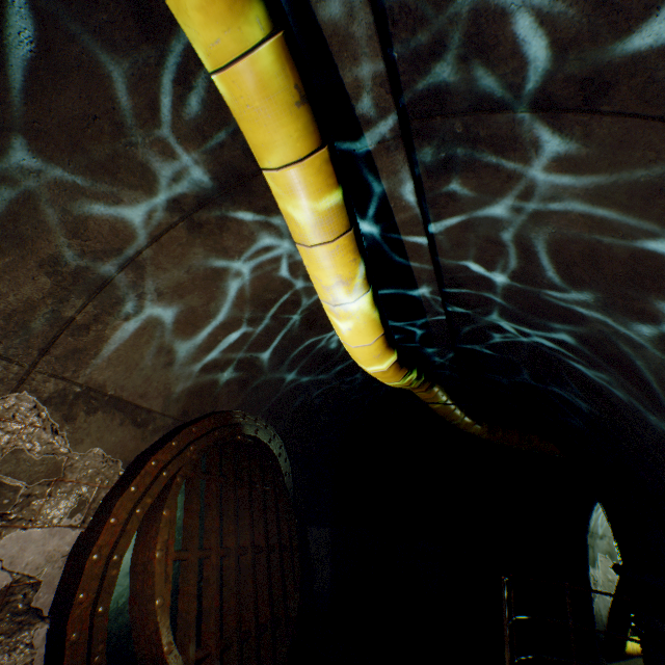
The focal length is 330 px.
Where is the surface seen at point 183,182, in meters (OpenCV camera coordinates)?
(-1.08, -1.08, 2.40)

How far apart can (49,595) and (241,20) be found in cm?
392

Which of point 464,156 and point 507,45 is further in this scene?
point 464,156

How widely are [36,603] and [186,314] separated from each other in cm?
243

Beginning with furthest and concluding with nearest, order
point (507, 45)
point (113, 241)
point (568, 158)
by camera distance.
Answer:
point (113, 241) > point (568, 158) > point (507, 45)

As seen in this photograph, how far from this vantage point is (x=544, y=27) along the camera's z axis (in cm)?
136

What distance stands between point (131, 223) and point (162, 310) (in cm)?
79

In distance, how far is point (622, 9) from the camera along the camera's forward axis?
46.6 inches

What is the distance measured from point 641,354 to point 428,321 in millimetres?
1839

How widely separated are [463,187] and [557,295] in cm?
116

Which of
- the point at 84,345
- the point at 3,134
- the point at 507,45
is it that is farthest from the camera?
the point at 84,345

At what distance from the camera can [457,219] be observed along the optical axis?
2.53 meters

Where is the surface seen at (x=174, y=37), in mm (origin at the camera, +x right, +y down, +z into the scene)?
(-853, -1585, 1789)

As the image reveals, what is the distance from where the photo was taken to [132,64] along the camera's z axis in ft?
6.07

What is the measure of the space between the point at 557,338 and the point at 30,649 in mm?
4863

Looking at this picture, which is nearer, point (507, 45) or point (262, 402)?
point (507, 45)

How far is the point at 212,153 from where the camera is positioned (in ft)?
7.54

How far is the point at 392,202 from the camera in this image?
2414 millimetres

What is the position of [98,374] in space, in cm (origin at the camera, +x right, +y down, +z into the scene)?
(-196, 35, 278)

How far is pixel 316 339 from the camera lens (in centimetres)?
429

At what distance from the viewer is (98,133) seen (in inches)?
80.1

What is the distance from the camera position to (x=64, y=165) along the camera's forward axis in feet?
6.78
